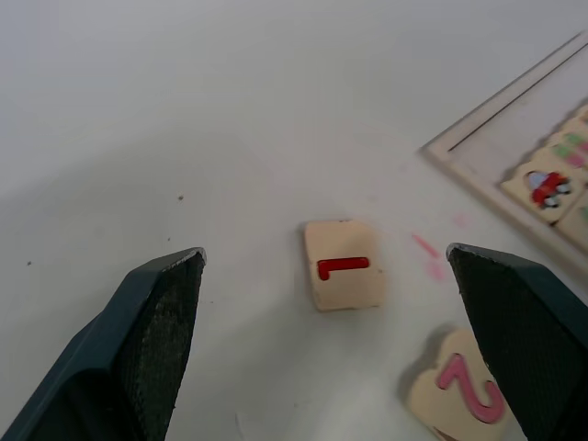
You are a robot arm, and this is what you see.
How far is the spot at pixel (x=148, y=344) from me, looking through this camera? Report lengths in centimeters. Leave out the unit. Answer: 6.5
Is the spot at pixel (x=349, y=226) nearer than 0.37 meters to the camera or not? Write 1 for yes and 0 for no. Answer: 1
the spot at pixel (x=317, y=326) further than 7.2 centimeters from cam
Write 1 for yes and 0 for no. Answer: 1
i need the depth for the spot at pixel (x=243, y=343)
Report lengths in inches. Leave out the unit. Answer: 4.8
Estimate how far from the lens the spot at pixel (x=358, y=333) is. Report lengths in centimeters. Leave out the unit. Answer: 12.8
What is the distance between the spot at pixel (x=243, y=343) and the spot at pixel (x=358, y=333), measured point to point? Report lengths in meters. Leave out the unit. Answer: 0.040
